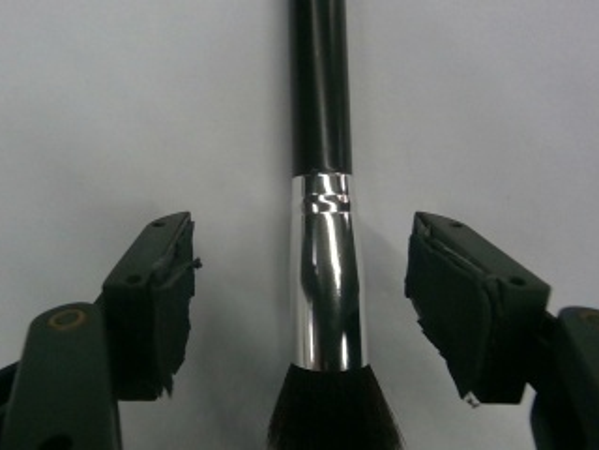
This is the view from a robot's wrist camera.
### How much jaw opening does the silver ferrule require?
1.9cm.

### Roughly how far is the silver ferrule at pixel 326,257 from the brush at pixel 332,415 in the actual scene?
3.9cm.

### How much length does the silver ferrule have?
5.0cm.

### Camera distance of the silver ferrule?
10.5cm.

